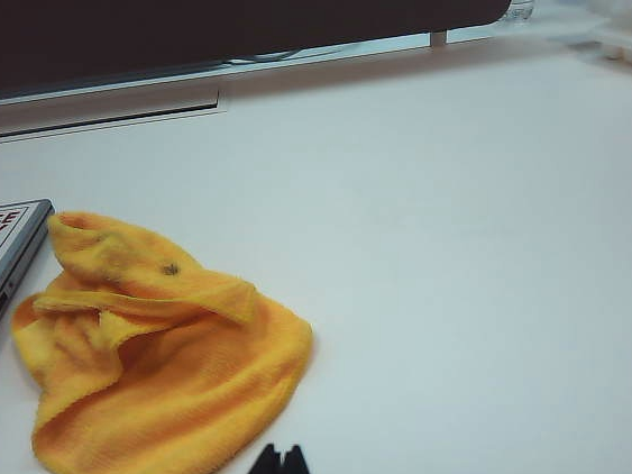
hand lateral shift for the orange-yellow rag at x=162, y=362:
left 8.3 cm
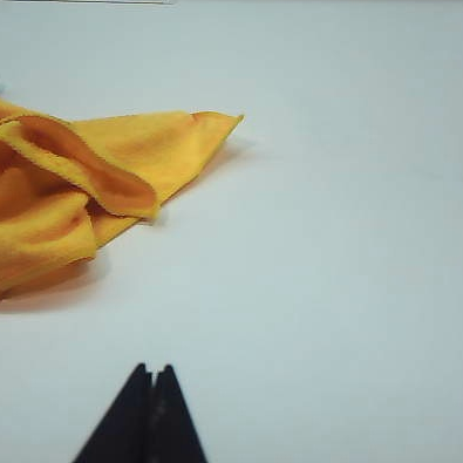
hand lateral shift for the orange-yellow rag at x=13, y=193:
left 9.7 cm
